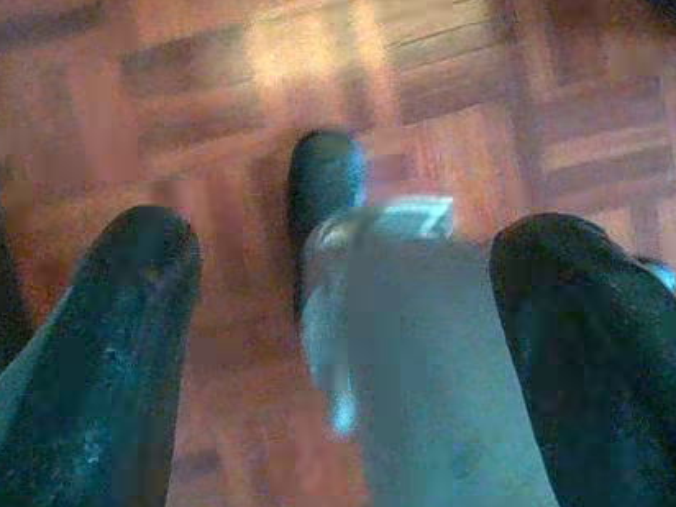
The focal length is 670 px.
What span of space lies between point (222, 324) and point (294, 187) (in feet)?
0.500

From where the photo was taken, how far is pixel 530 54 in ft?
2.003

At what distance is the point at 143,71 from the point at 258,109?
110 millimetres

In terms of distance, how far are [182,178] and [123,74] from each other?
108 millimetres

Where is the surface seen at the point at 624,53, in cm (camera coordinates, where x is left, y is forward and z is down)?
(-26.5, 61.9, -18.6)

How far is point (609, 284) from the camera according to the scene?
77mm

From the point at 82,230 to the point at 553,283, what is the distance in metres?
0.599

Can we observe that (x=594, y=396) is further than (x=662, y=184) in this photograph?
No

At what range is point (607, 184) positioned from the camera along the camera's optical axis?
2.127 feet

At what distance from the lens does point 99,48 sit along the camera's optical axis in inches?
22.84

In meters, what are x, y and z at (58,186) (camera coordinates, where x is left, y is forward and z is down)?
(0.264, 0.608, -0.063)

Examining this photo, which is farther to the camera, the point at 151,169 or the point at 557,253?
the point at 151,169

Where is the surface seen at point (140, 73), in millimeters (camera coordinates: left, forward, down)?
(181, 587, -164)

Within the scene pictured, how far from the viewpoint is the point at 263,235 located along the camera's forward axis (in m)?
0.628

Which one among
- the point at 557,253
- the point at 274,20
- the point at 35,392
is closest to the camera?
the point at 35,392

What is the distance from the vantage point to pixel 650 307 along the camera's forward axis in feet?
0.241

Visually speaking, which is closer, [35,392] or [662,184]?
[35,392]

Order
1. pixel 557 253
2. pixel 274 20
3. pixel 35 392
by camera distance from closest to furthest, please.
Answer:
pixel 35 392 < pixel 557 253 < pixel 274 20

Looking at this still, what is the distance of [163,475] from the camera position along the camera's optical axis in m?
0.081

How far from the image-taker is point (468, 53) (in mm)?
606

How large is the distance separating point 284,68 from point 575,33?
0.881 feet

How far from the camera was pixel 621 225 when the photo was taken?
2.158 feet
